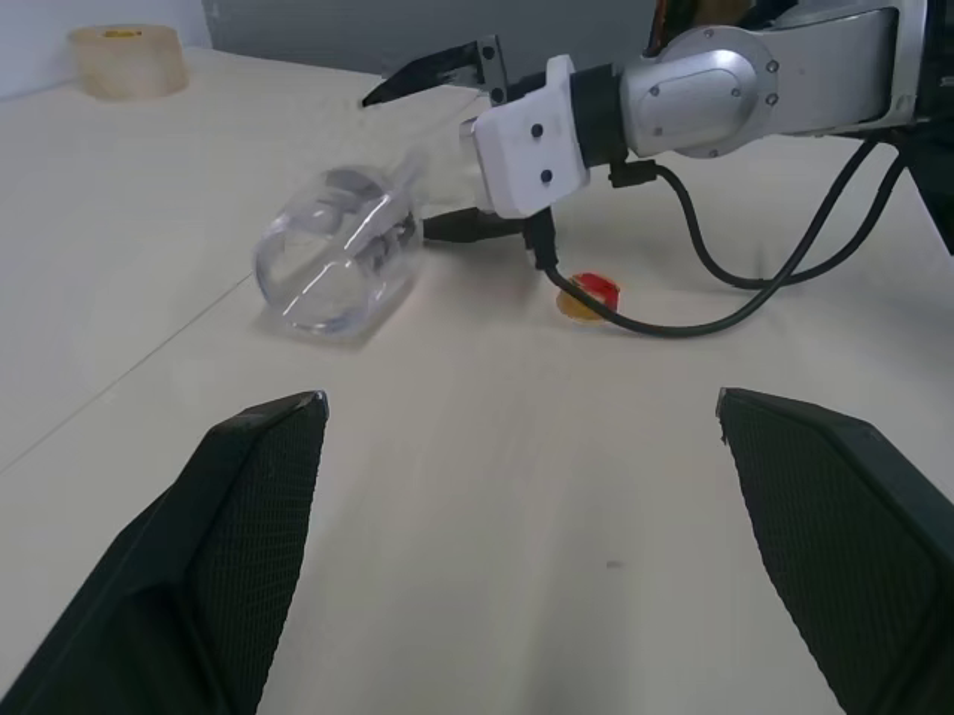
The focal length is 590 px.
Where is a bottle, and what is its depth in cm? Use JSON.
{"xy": [373, 234], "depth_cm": 30.4}
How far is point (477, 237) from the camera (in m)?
0.358
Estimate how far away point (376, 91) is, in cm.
31.4
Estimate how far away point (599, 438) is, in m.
0.256
